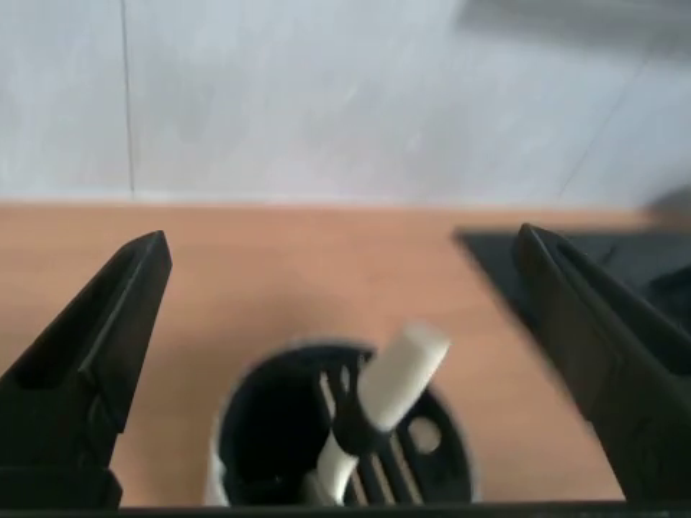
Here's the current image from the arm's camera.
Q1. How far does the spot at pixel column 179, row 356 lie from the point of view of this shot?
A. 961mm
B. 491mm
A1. B

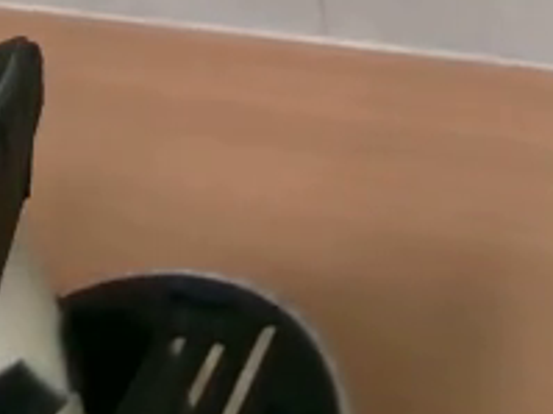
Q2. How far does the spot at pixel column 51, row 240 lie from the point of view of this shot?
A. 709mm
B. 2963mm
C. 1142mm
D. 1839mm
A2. A

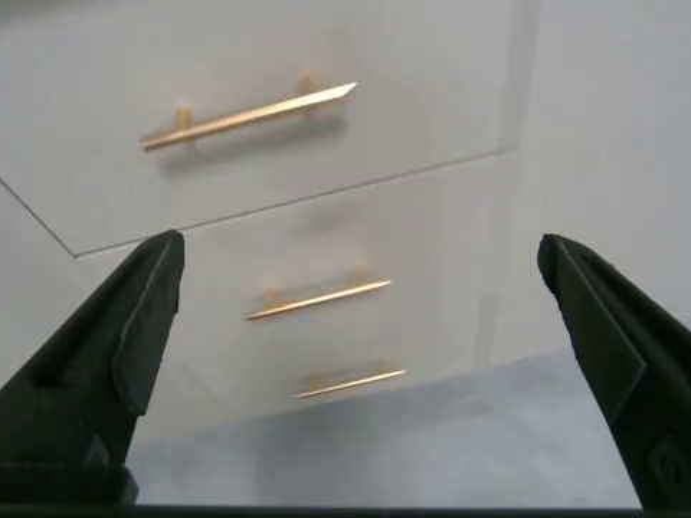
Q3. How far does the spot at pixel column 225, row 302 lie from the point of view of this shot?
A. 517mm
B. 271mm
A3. A

